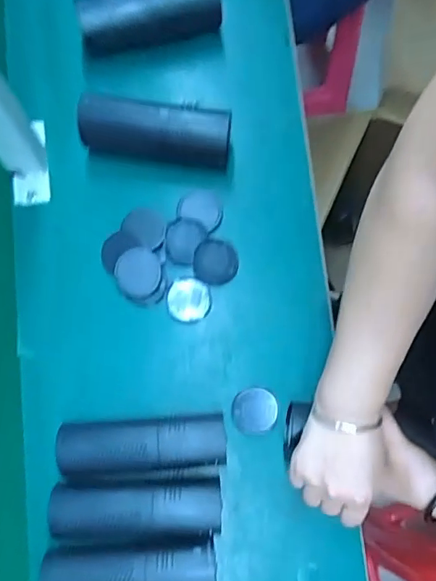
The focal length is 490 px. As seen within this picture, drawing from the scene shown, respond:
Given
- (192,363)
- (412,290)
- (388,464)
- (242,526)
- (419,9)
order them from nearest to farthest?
1. (412,290)
2. (388,464)
3. (242,526)
4. (192,363)
5. (419,9)

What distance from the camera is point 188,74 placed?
2.116ft

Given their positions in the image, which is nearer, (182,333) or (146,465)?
(146,465)

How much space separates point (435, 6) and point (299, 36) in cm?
73.8

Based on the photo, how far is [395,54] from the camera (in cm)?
160.2

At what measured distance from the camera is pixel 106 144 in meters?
0.577

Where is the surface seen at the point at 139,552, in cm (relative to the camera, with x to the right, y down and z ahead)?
(-7.5, 25.0, 42.8)

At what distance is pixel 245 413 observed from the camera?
0.507 meters

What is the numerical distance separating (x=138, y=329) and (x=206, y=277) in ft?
0.313

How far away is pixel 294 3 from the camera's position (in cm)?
92.1

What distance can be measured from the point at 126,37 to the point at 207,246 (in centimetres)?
25.9

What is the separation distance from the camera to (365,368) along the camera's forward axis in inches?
15.04

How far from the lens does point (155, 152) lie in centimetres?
58.0

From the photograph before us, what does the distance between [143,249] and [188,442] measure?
0.219m

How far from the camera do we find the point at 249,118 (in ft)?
2.191

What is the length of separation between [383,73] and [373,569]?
1465 millimetres

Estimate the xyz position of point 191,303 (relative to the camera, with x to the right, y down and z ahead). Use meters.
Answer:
(-0.028, 0.019, 0.542)

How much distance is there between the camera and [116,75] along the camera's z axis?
2.100ft

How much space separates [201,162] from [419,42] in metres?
1.303

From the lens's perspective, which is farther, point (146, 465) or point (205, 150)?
point (205, 150)

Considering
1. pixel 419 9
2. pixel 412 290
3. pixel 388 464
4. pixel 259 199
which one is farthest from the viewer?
pixel 419 9

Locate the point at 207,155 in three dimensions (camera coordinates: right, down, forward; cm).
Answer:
(-1.0, -14.7, 58.8)

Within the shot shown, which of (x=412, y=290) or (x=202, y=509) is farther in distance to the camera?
(x=202, y=509)
